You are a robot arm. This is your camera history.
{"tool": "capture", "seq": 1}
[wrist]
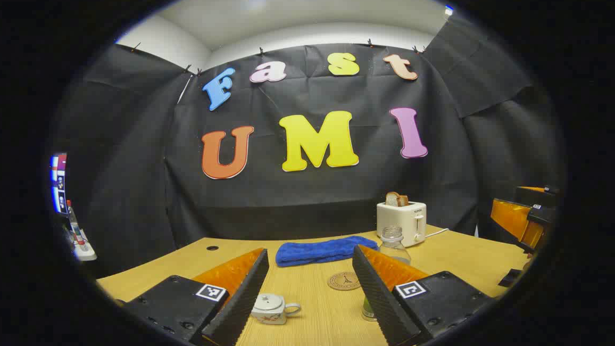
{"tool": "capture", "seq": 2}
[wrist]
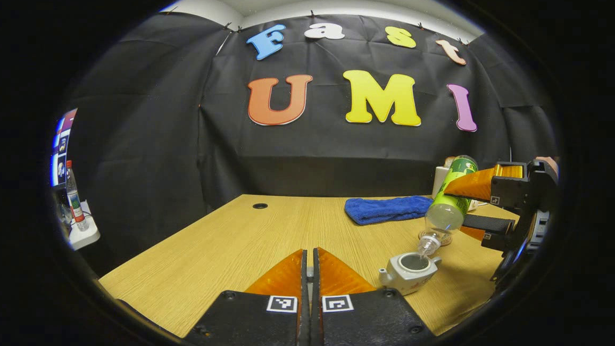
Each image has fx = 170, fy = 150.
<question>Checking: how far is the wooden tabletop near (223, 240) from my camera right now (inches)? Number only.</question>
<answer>12.0</answer>
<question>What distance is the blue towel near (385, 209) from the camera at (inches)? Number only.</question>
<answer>16.3</answer>
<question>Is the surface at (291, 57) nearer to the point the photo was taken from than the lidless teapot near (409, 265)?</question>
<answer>No.</answer>
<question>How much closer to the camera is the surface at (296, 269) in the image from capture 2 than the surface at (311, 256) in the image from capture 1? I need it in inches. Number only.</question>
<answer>12.7</answer>
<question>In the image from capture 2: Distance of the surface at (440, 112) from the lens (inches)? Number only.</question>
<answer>21.4</answer>
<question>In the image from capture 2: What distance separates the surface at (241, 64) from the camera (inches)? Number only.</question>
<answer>26.0</answer>
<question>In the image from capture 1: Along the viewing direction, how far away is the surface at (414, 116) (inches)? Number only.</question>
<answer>26.7</answer>
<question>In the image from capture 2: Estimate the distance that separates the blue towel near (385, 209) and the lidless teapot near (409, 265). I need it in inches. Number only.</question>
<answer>11.1</answer>
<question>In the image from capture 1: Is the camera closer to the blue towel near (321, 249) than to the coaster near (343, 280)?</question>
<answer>No.</answer>
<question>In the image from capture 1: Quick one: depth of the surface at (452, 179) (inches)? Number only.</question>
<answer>24.4</answer>
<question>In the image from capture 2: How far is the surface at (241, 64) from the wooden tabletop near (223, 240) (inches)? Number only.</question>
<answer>35.3</answer>
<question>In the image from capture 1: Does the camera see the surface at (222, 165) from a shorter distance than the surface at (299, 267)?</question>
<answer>No.</answer>
